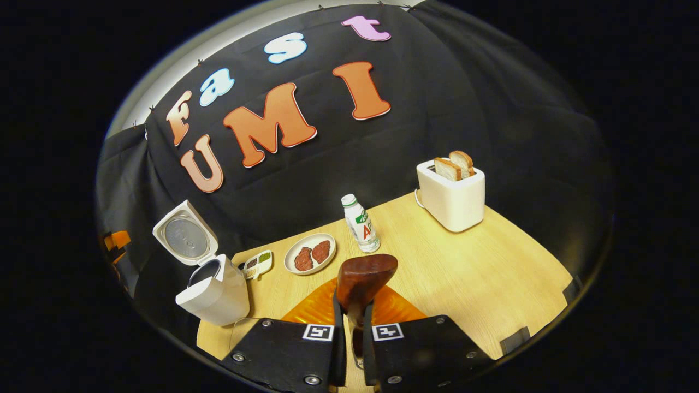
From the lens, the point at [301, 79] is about fifty-two centimetres away.
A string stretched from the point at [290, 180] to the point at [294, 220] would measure twenty-three centimetres.
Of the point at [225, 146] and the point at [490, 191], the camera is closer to the point at [225, 146].
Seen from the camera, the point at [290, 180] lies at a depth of seventy-one centimetres.
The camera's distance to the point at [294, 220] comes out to eighty-one centimetres.
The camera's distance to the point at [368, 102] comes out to fifty-seven centimetres.
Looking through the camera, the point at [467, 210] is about thirty-five centimetres away.
